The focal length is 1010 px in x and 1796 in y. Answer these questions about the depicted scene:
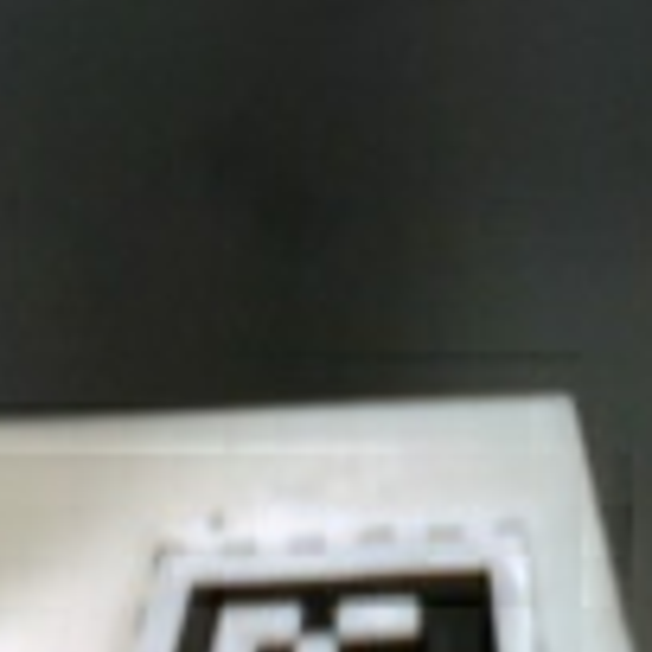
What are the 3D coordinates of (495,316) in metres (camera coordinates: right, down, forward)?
(0.023, -0.001, 0.137)

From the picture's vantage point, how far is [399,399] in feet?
0.459

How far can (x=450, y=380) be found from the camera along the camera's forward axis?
13.9cm

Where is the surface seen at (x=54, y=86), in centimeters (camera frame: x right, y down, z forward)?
(-3.4, -1.7, 13.5)

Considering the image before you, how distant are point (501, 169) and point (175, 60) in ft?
0.141

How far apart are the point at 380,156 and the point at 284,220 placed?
0.045 feet

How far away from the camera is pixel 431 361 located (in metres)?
0.139

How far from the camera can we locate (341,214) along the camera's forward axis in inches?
5.33

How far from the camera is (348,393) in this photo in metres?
0.140

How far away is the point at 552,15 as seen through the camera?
0.128 meters

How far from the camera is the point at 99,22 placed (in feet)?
0.436

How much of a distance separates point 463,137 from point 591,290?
0.85 inches

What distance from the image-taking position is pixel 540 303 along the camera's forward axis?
13.6cm

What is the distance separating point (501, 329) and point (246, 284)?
35mm

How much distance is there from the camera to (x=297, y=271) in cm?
13.7

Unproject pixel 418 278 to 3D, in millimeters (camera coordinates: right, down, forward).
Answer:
(13, -4, 136)

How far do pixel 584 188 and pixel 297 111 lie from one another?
3.9 centimetres
